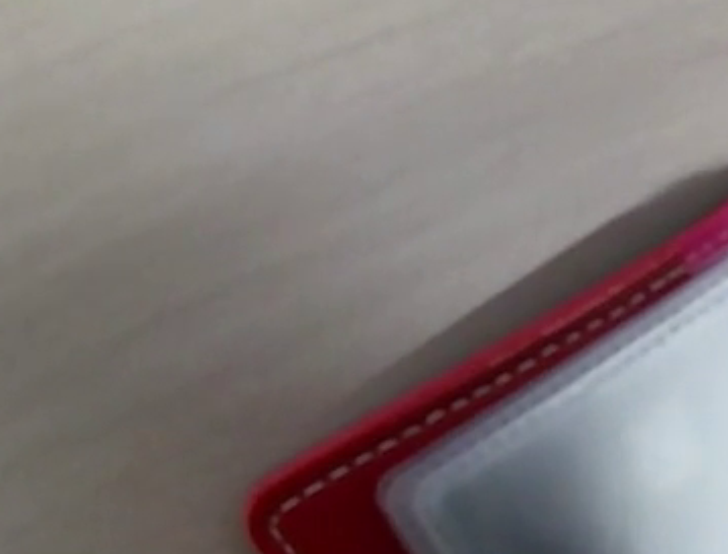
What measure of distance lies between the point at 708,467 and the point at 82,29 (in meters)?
0.09

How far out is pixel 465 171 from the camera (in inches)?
3.63

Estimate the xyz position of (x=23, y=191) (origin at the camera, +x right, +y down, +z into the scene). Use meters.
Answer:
(-0.034, -0.008, 0.079)

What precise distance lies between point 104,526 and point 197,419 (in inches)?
0.62

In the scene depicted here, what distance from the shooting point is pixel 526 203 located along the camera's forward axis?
95 millimetres

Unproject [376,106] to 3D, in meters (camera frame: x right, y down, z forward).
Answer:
(0.001, -0.018, 0.089)

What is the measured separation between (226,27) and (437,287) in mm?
36

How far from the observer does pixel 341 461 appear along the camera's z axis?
3.48 inches

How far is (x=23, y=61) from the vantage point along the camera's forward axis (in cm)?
7.8

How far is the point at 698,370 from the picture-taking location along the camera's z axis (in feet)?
0.31

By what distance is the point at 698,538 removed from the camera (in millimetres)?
95

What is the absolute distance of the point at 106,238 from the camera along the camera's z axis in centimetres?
8.2

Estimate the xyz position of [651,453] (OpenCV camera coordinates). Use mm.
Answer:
(32, 20, 92)

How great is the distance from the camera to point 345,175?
8.9 cm

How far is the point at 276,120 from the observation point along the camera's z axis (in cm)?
8.6

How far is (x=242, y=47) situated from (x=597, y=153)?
0.04m
